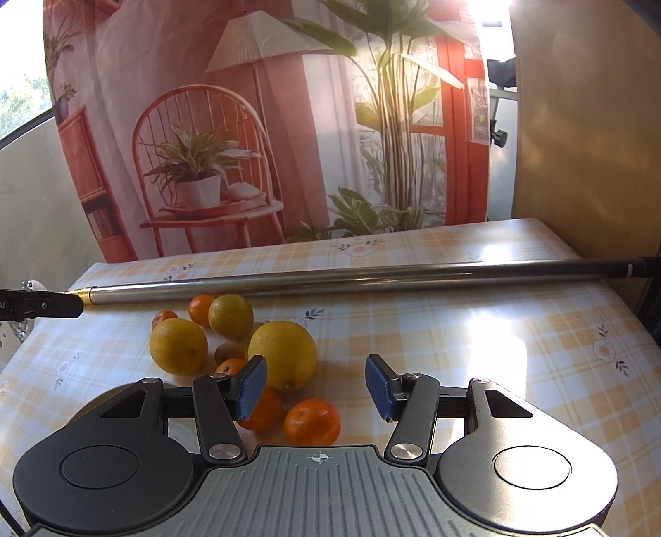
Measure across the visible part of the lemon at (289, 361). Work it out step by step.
Physical size ≈ 5.9 cm
Endpoints: (264, 324), (306, 386)
Size in the image = sqrt((306 - 264)^2 + (386 - 324)^2) = 75 px
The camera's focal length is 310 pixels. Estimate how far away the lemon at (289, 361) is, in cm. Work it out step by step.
Depth = focal length * physical size / size in the image = 310 * 5.9 / 75 = 24.4 cm
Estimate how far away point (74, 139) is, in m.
0.667
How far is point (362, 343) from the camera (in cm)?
28.2
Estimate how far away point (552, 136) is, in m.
0.348
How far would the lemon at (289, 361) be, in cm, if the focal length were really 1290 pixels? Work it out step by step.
Depth = focal length * physical size / size in the image = 1290 * 5.9 / 75 = 101.5 cm
